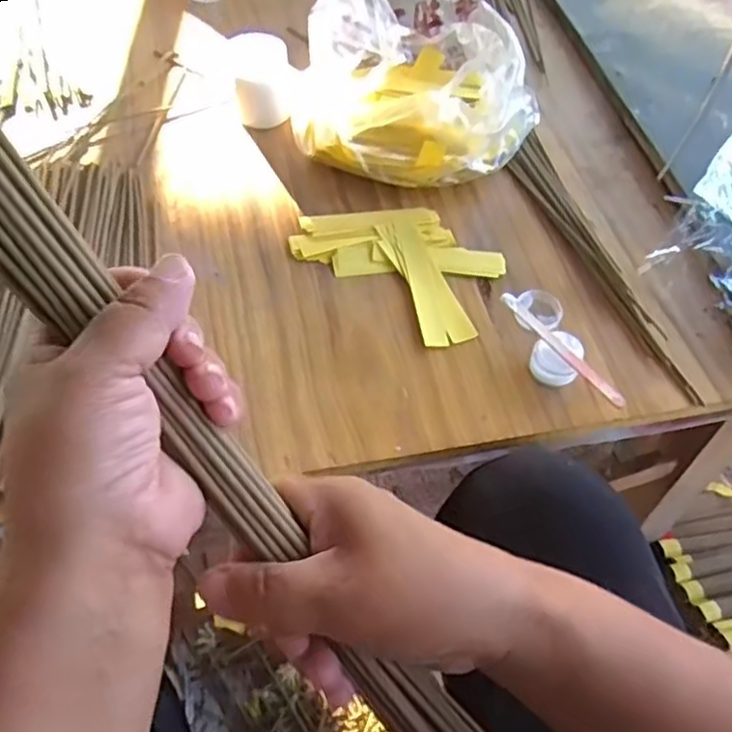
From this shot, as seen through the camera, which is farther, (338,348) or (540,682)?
(338,348)

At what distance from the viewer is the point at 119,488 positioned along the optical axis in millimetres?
216

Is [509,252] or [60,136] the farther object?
[60,136]

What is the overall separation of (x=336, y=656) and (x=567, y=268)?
421mm

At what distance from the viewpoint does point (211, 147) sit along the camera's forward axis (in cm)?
65.1

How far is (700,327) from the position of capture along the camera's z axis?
0.550m

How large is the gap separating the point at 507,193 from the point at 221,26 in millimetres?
406

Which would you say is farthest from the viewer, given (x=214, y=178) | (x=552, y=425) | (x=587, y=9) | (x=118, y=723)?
(x=587, y=9)

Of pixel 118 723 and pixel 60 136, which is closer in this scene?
pixel 118 723

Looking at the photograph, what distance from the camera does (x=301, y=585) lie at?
23.6 cm

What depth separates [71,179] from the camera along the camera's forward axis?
0.606m

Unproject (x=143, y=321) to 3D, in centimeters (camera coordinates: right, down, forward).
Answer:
(-7.3, -1.5, 22.8)

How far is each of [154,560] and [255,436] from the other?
0.249 m

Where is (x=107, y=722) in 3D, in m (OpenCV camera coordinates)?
(-0.082, 0.114, 0.219)

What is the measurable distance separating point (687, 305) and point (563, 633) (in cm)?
40.7

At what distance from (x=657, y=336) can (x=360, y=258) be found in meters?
0.246

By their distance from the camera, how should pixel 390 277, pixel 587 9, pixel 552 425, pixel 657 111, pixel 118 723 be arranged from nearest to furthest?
pixel 118 723 < pixel 552 425 < pixel 390 277 < pixel 657 111 < pixel 587 9

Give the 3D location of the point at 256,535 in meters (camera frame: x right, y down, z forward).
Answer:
(-0.040, 0.062, 0.251)

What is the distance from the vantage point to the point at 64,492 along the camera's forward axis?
0.208m

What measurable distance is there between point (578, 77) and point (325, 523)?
2.194 ft

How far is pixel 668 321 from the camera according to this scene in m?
0.551

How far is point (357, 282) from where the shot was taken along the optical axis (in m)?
0.564

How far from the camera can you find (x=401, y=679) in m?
0.265
